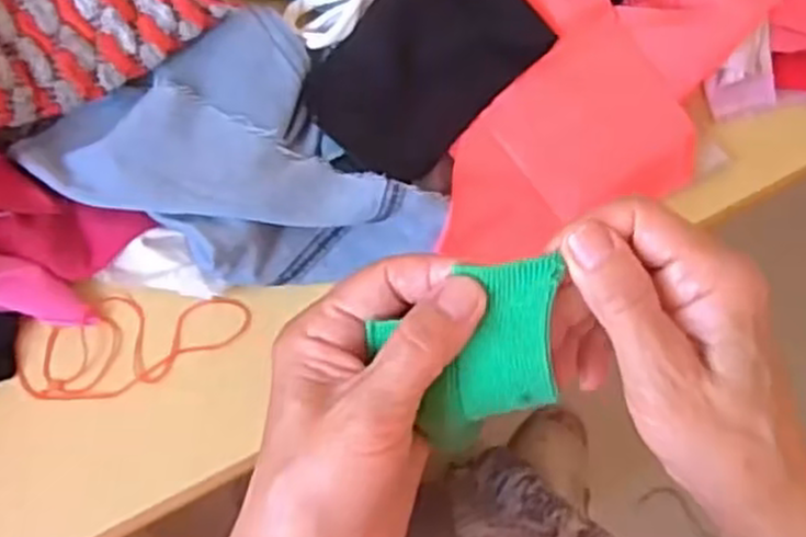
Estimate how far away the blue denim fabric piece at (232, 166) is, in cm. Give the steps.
Opposite edges: (220, 21), (428, 254)
Real size: about 21.6 cm
Size in the image = sqrt((428 - 220)^2 + (254 - 21)^2) = 312 px
Focal length: about 860 px
Distance = focal length * real size / size in the image = 860 * 21.6 / 312 = 59.5 cm
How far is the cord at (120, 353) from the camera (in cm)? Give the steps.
Opposite edges: (32, 398), (234, 298)
Real size: about 15.7 cm
Size in the image = sqrt((234 - 32)^2 + (398 - 298)^2) = 225 px
Distance = focal length * real size / size in the image = 860 * 15.7 / 225 = 60.0 cm
